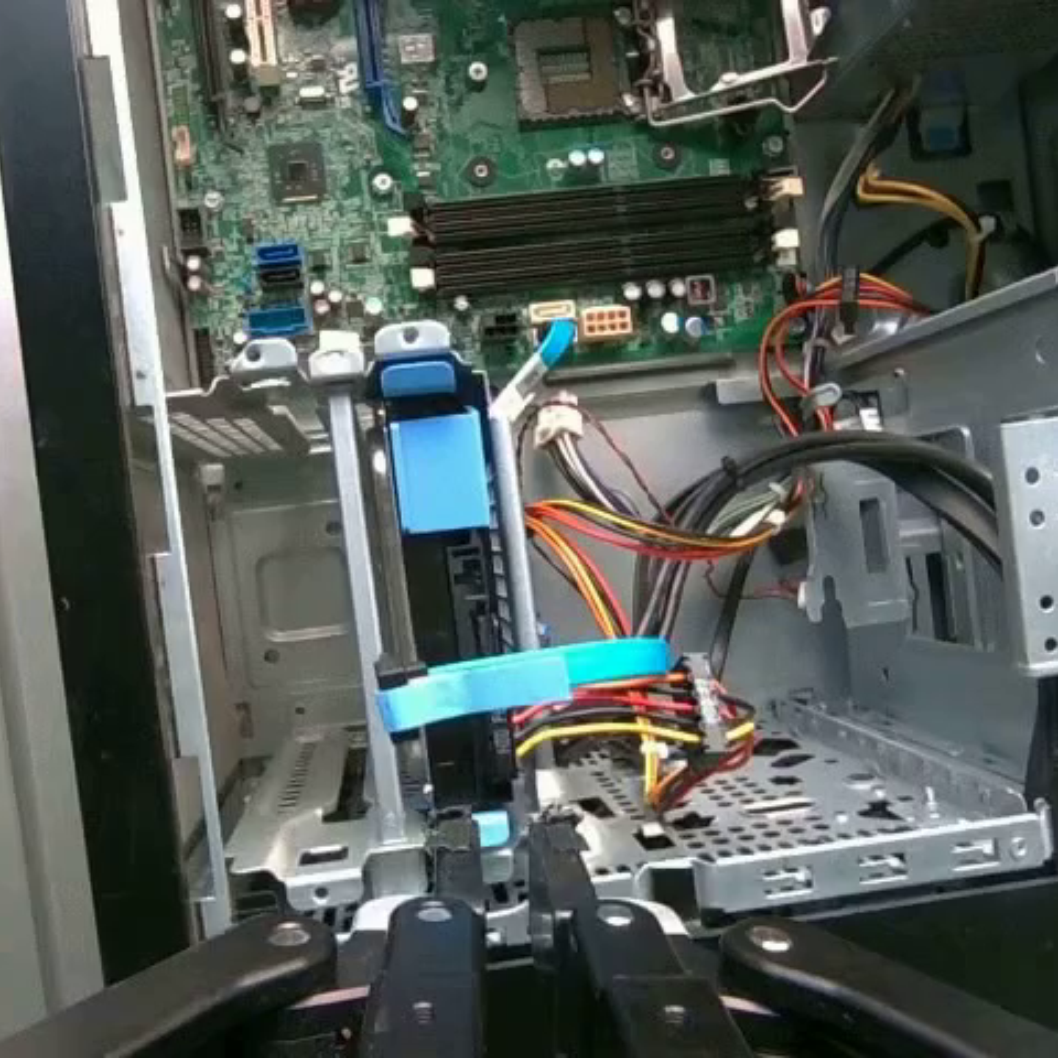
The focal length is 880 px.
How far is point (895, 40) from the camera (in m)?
0.305
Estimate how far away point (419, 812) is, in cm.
20.9
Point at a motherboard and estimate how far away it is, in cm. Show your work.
Position in the image: (389, 159)
Edges: (175, 187), (776, 187)
Span in pixels = 776 − 175 = 601 px
Actual span ≈ 23.5 cm
Distance from the camera = focal length × actual span ÷ span in pixels = 880 × 23.5 ÷ 601 = 34.4 cm
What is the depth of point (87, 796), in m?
0.181
